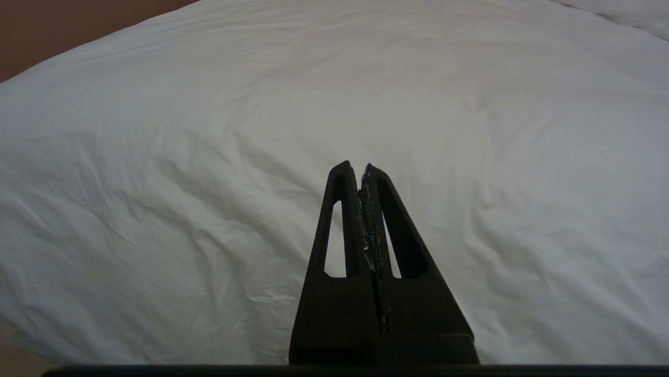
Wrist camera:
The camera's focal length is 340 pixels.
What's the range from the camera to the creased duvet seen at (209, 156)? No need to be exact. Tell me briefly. The distance from the camera to the creased duvet seen at (209, 156) is 39 cm.
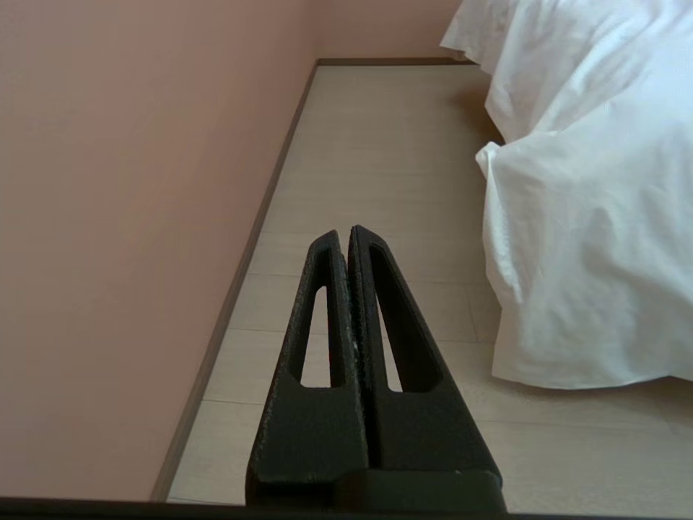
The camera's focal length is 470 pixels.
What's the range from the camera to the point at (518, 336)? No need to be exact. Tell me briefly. The distance from the camera to the point at (518, 336) is 80 cm.
